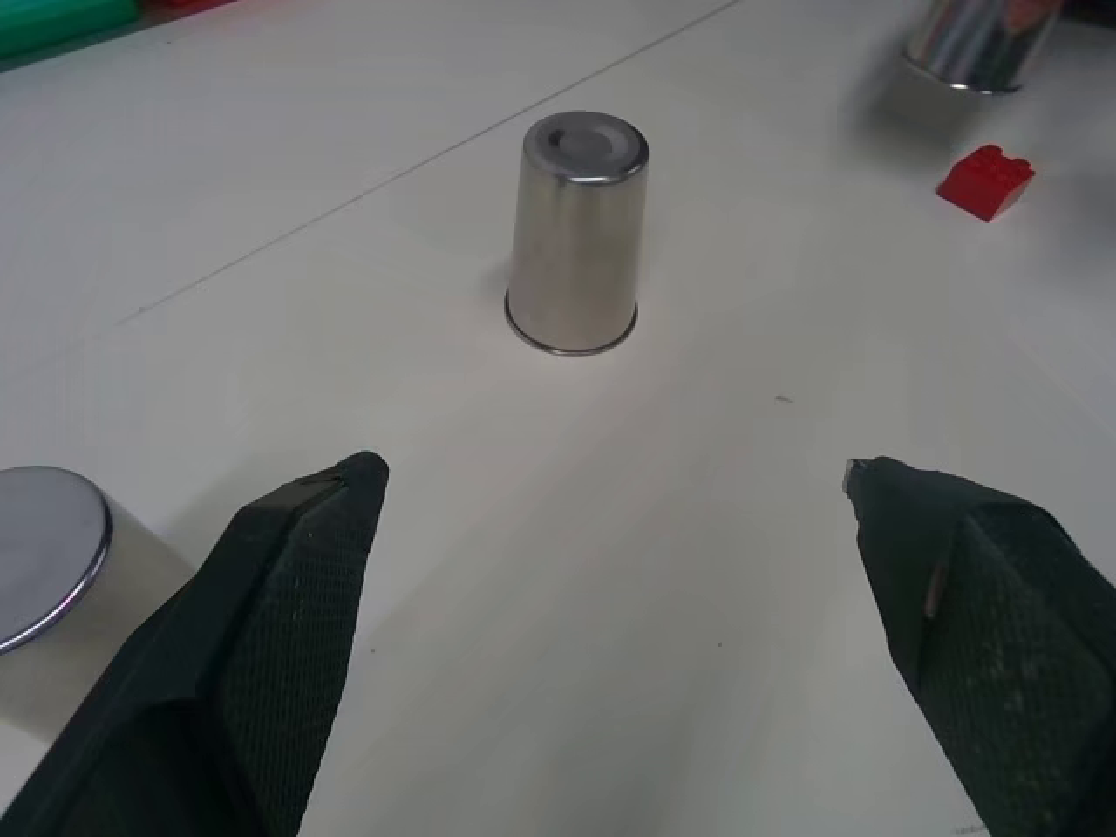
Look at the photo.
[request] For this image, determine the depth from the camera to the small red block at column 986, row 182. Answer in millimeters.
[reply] Estimated at 349 millimeters.
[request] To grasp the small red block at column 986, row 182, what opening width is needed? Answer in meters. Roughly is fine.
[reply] Best guess: 0.03 meters.
